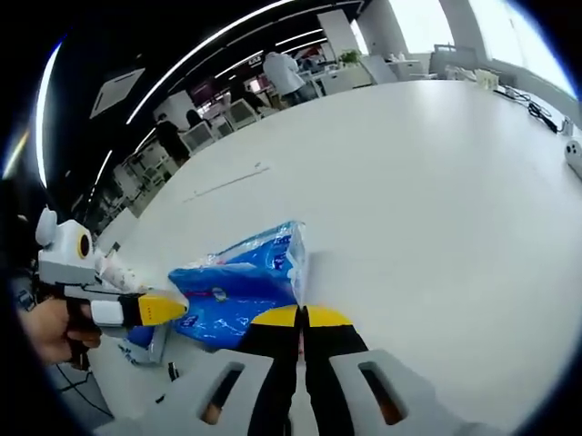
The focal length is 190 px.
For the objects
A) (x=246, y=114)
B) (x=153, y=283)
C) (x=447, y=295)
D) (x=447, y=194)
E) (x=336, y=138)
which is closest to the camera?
(x=447, y=295)

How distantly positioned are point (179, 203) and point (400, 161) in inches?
20.42

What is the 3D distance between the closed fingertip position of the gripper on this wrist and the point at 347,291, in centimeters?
2.8

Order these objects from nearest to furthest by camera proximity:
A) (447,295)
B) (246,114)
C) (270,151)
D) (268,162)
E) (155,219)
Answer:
1. (447,295)
2. (268,162)
3. (270,151)
4. (155,219)
5. (246,114)

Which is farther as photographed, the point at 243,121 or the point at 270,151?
the point at 243,121

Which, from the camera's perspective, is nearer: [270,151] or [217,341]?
[217,341]

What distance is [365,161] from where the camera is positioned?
9.75 inches

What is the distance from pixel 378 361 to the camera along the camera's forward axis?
53 mm

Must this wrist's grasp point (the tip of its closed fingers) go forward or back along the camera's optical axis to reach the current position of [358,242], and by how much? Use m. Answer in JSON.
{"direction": "forward", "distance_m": 0.036}

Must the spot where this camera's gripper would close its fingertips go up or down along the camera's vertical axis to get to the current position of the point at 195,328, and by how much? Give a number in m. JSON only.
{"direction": "down", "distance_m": 0.036}

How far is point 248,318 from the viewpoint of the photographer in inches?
4.80

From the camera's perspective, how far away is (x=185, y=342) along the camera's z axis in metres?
0.150

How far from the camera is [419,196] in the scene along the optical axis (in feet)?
0.555

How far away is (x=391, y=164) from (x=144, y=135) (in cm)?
608.4

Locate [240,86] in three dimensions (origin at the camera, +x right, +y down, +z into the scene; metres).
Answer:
(-0.834, -1.909, 2.137)

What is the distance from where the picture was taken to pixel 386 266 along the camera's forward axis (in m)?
0.138

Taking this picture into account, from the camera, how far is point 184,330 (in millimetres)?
132

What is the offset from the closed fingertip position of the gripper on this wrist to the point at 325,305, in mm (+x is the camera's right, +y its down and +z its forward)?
(8, 9, 9)

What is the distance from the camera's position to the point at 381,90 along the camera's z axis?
0.537m

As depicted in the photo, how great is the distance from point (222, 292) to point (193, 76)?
5.763 meters

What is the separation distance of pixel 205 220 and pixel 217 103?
3412mm

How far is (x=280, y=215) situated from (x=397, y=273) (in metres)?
0.151

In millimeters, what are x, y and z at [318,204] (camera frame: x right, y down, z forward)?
(22, -19, 221)

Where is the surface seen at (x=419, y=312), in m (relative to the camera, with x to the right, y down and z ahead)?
(0.082, 0.062, 0.102)

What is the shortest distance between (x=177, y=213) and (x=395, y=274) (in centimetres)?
47.3

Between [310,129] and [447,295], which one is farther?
[310,129]

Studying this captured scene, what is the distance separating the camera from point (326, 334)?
80 mm
